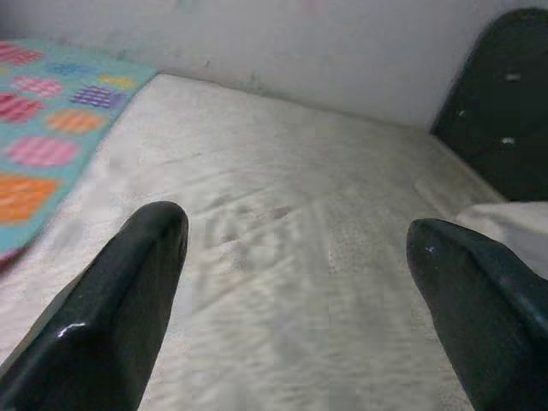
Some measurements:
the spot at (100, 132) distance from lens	866 mm
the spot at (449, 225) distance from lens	89 mm
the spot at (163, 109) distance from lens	1071 mm
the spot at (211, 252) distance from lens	622 mm
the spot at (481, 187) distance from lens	1218 mm
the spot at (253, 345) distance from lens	489 mm
